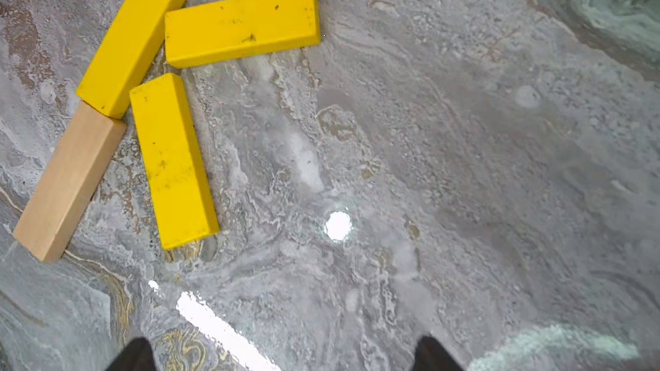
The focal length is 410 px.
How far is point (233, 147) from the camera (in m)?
0.24
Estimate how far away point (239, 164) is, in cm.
23.4
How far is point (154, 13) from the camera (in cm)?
24.7
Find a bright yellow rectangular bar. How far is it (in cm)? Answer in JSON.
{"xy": [267, 21], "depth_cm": 22.6}
